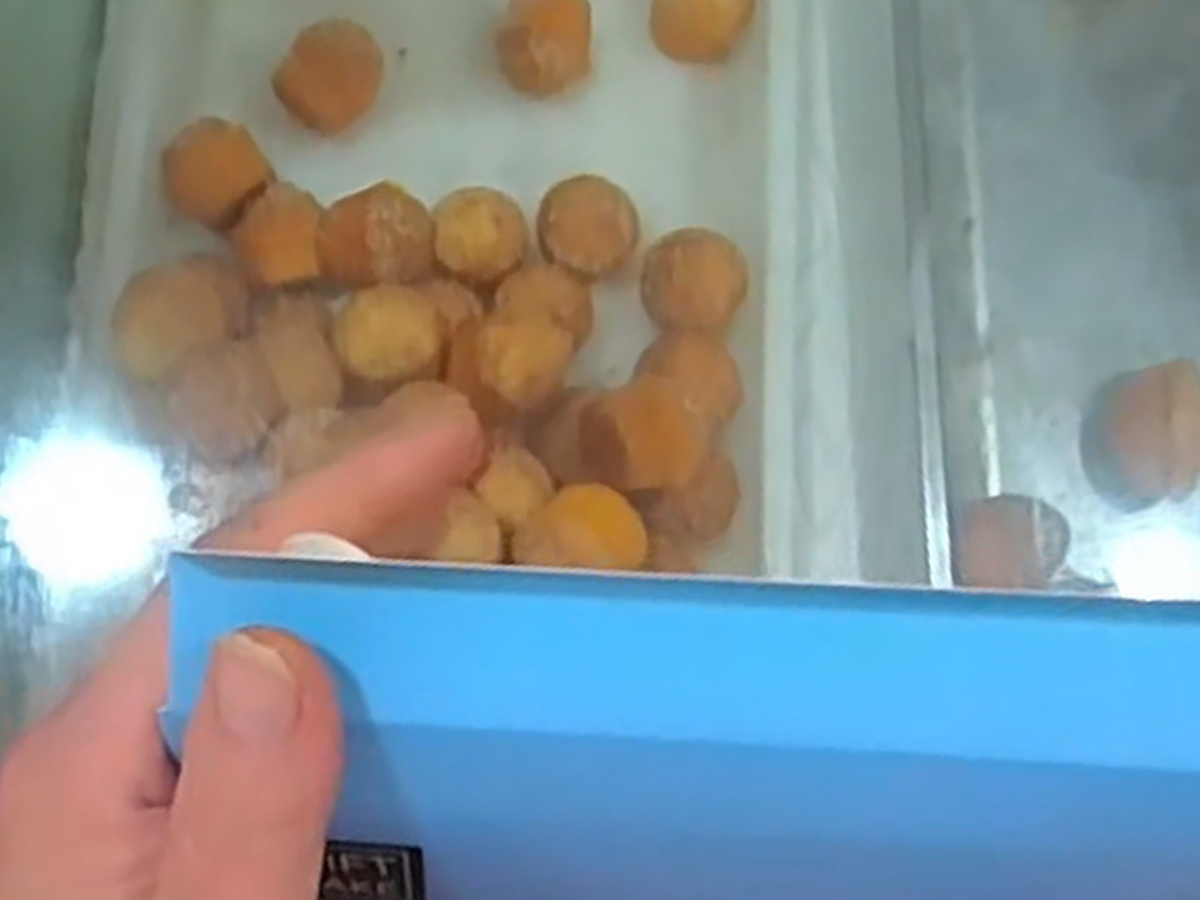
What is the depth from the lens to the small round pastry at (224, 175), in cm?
80.7
